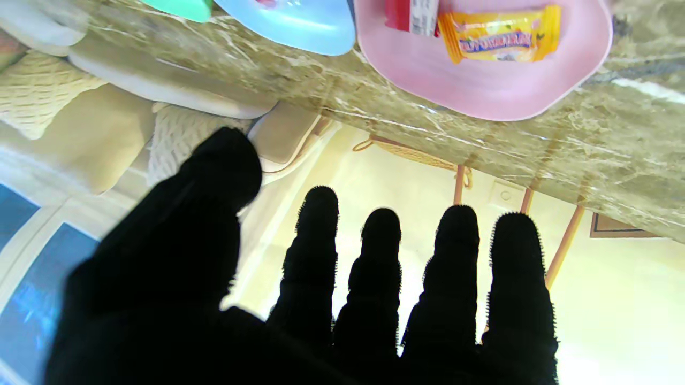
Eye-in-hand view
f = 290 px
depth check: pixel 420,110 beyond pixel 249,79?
no
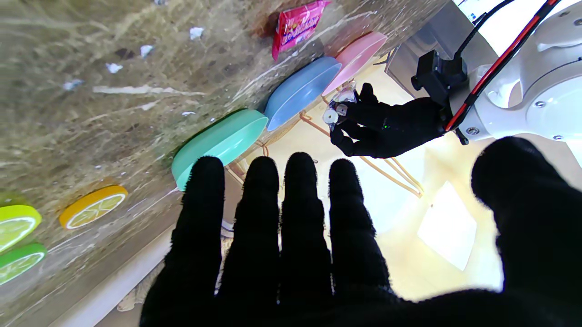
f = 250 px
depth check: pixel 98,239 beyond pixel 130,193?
yes
